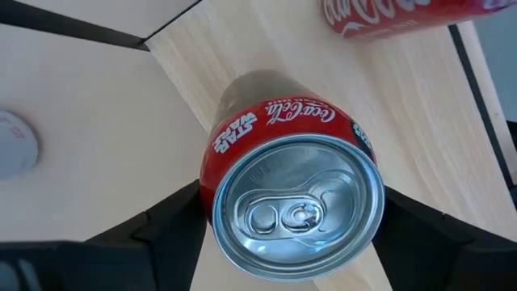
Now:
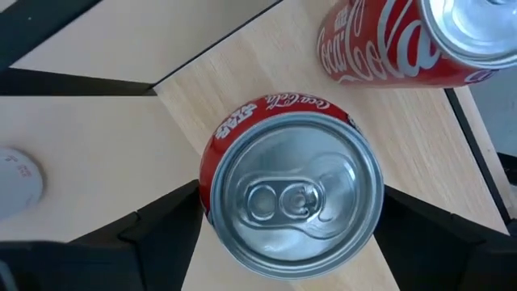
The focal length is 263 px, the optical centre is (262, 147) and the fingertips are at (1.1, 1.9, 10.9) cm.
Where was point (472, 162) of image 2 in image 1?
[479, 124]
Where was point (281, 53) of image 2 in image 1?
[281, 4]
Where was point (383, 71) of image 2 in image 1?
[390, 6]
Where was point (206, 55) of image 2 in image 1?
[200, 6]
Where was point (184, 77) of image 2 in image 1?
[178, 31]
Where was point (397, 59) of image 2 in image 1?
out of view
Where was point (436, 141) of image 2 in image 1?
[443, 101]
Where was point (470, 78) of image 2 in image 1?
[490, 4]
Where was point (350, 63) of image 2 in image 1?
[354, 4]
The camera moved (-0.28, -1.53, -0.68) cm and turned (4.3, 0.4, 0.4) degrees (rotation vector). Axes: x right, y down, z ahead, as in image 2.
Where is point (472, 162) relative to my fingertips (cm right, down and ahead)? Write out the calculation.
Match in image 1: (479, 124)
Lens distortion: small
Without the rotation = (479, 124) rotated by (-4.3, -0.4, -0.4) degrees = (475, 142)
Shift in y = 142 − 162 = -20 px
Pixels from centre = 142 − 147 = -5 px
Depth = (focal length × move down − pixels from centre × move ahead) ÷ shift = (263 × (-1.53) − (-5) × (-0.68)) ÷ (-20) = (-402.39 − 3.4) ÷ (-20) = -405.79 ÷ (-20) = 20.3 cm
Right of the camera ≈ 16.4 cm
Down from the camera ≈ 1.1 cm
Offset = (right, down, depth) − fingertips = (16.4, 1.1, 20.3) − (1.1, 1.9, 10.9) = (15.3, -0.8, 9.4) cm
Between the fingers? no
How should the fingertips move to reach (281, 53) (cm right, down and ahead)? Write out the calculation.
Match in image 1: (281, 4)
Lens distortion: small
Without the rotation = (281, 4) rotated by (-4.3, -0.4, -0.4) degrees = (278, 29)
Shift in y = 29 − 53 = -24 px
Pixels from centre = 29 − 147 = -118 px
Depth = (focal length × move down − pixels from centre × move ahead) ÷ shift = (263 × (-1.53) − (-118) × (-0.68)) ÷ (-24) = (-402.39 − 80.24) ÷ (-24) = -482.63 ÷ (-24) = 20.1 cm
Right of the camera = (x − centre x) × depth ÷ focal length = (281 − 262) × 20.1 ÷ 263 = 1.5 cm
Down from the camera = (y − centre y) × depth ÷ focal length = (53 − 147) × 20.1 ÷ 263 = -7.2 cm
Offset = (right, down, depth) − fingertips = (1.5, -7.2, 20.1) − (1.1, 1.9, 10.9) = (0.4, -9.1, 9.2) cm
Between the fingers? no
